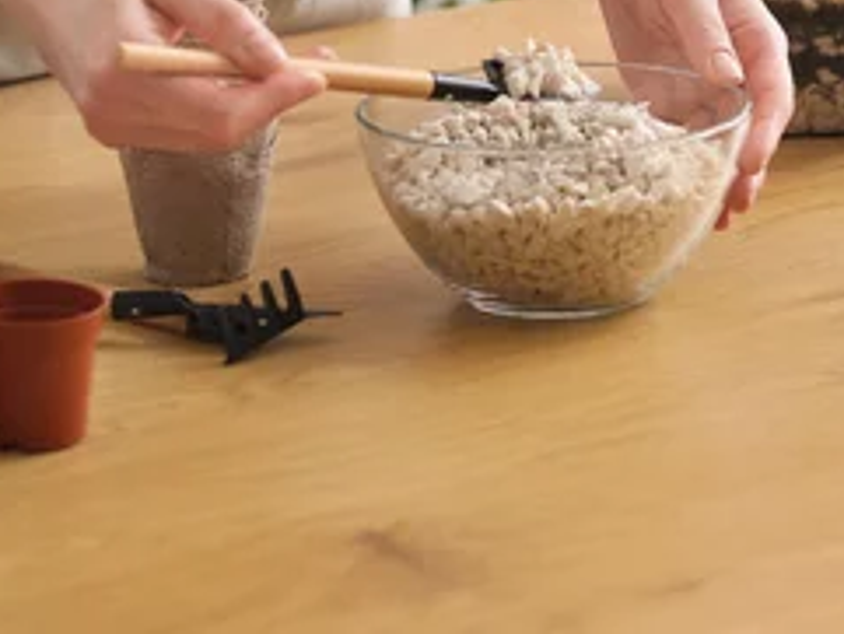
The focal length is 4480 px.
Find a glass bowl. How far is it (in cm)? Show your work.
Position in the image: (558, 190)
Edges: (383, 204), (737, 173)
Size in the image = √((737 − 383)² + (204 − 173)²) = 355 px
Real size ≈ 12.6 cm
Depth = focal length × real size / size in the image = 4480 × 12.6 / 355 = 159.0 cm
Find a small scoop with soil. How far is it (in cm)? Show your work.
Position in the image: (386, 78)
Edges: (120, 61), (583, 82)
Size in the image = √((583 − 120)² + (82 − 61)²) = 463 px
Real size ≈ 16.9 cm
Depth = focal length × real size / size in the image = 4480 × 16.9 / 463 = 163.5 cm
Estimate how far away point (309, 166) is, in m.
1.789
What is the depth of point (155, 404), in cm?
153.0
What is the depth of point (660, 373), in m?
1.557
